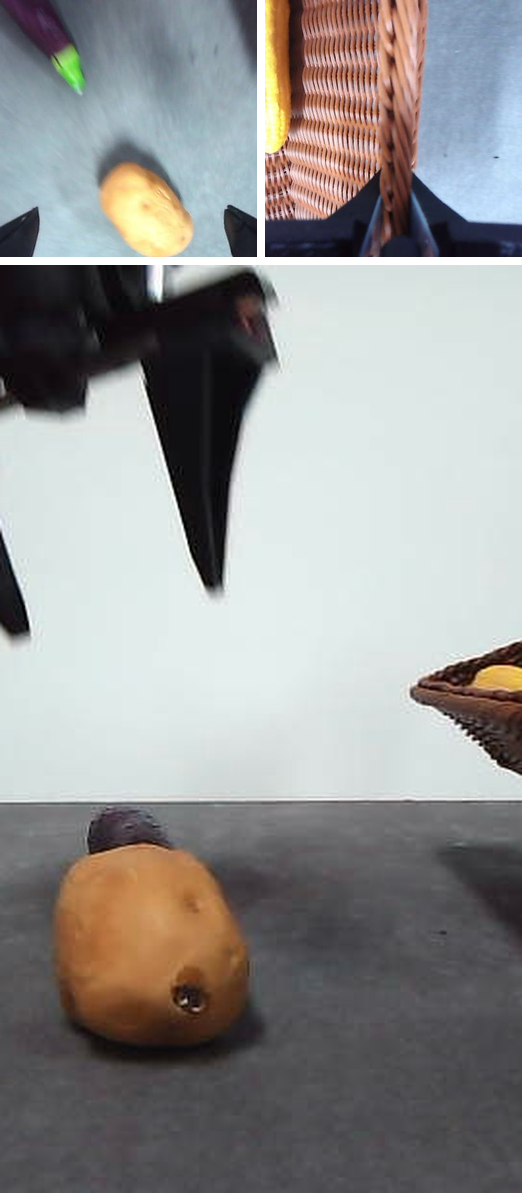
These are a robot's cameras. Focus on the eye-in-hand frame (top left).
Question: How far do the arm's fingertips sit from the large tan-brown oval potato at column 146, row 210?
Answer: 10.3 centimeters

